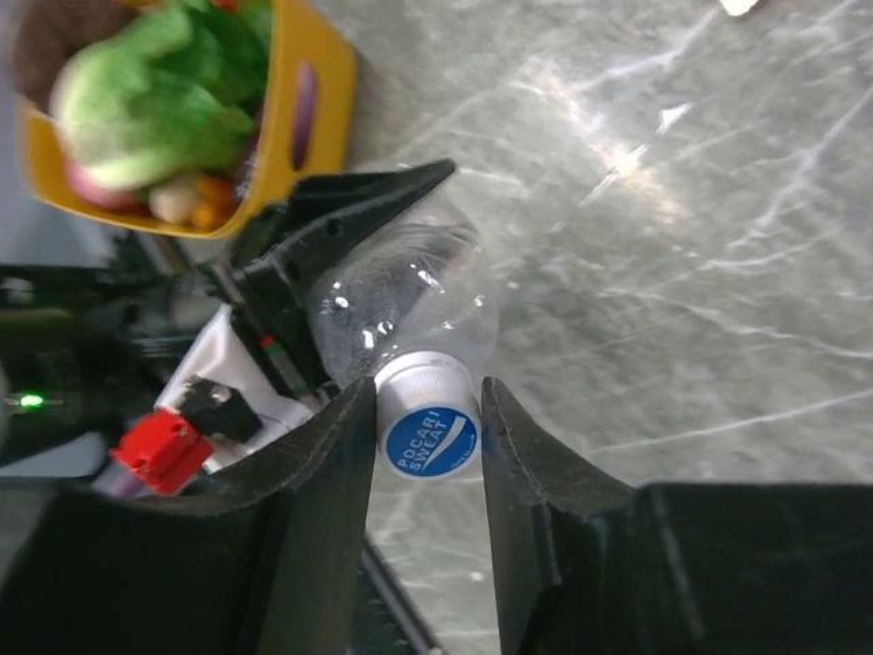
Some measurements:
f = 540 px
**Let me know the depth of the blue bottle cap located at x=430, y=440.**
That's 143 mm.

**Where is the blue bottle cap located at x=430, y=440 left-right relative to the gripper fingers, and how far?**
Estimate: 1 mm right.

